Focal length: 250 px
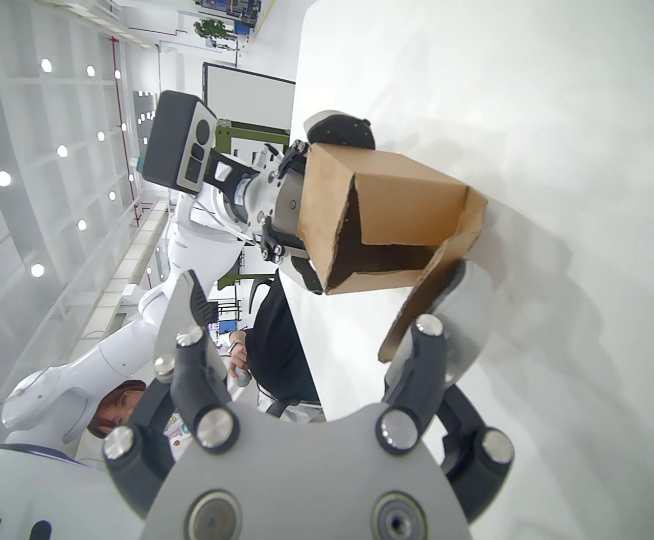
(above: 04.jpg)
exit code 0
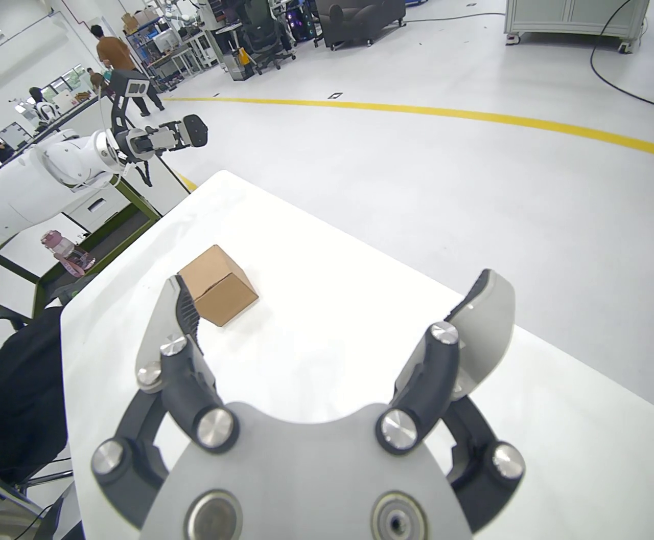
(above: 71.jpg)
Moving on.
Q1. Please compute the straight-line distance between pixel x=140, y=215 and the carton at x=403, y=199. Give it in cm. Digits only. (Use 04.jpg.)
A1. 719.4

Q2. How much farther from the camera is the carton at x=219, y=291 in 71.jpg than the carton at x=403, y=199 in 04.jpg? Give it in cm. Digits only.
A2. 23.0

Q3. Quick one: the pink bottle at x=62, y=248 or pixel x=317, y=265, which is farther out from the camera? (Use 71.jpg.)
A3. pink bottle at x=62, y=248

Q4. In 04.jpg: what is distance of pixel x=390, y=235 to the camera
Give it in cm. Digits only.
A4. 13.5

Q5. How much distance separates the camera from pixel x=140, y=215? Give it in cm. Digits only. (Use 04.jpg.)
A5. 573.0

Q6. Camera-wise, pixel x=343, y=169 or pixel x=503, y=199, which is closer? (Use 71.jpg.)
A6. pixel x=503, y=199

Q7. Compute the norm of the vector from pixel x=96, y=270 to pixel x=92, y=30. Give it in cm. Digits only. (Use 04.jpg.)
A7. 448.7

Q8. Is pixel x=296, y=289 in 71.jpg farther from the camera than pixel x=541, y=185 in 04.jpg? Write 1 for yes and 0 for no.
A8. 1

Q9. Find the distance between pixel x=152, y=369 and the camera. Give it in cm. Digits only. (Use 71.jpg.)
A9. 7.3

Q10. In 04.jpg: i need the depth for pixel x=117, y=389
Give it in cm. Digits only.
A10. 76.4

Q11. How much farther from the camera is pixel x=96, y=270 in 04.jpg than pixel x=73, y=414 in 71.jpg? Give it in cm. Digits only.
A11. 430.3

